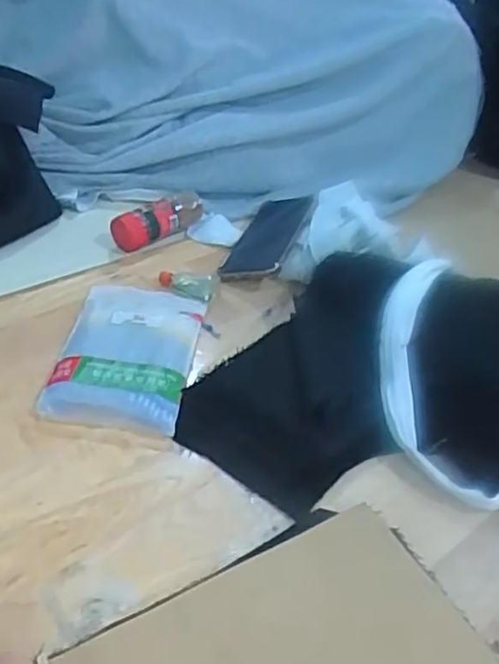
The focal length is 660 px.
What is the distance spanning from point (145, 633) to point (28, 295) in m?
0.371

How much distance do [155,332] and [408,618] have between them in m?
0.316

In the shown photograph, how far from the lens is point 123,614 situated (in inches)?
16.45

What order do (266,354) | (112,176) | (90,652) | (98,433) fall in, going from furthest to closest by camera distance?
1. (112,176)
2. (266,354)
3. (98,433)
4. (90,652)

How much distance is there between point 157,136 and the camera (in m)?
0.811

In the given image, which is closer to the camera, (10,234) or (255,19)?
(10,234)

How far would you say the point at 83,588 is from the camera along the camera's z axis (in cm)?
43.2

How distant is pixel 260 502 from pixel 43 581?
155 millimetres

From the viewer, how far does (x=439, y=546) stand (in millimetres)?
471

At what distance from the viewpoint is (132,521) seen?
0.476m

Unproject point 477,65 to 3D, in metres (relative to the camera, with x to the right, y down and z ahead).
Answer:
(0.312, -0.364, 0.888)

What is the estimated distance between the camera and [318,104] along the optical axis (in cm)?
83.7

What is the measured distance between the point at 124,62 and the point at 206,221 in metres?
0.248

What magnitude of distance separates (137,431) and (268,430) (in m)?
0.103

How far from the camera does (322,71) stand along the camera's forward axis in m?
0.838

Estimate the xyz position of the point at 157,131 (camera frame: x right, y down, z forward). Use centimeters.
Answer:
(-11.5, -24.9, 81.3)

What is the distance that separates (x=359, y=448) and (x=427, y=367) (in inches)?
3.49

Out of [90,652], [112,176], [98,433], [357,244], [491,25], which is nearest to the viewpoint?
[90,652]

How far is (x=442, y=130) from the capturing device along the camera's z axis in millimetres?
875

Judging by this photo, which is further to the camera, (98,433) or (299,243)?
(299,243)

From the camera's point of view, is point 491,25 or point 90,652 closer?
point 90,652

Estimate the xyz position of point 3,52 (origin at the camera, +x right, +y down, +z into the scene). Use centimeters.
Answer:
(-34.3, -39.1, 91.3)

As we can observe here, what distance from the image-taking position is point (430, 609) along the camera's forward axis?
16.62 inches
